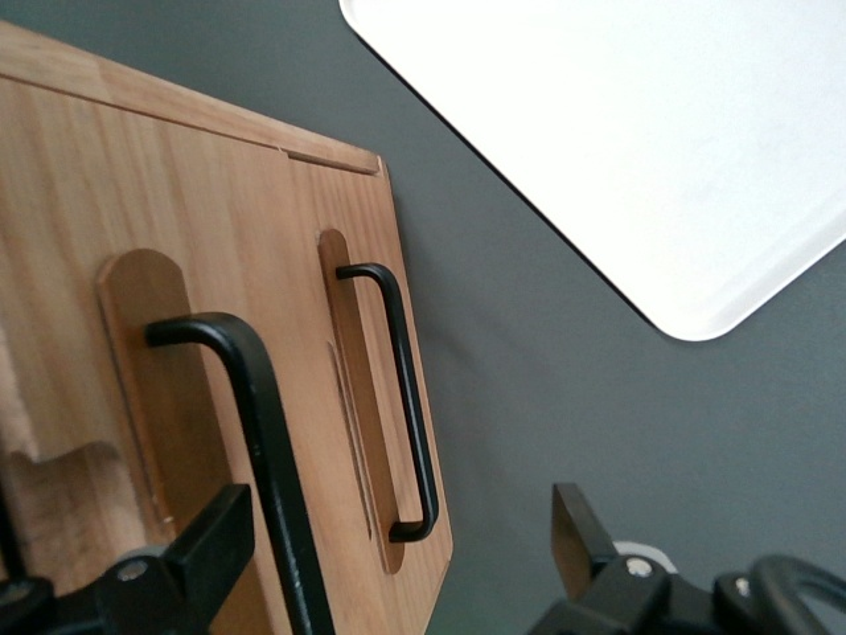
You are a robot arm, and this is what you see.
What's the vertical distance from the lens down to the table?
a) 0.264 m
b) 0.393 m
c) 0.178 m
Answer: b)
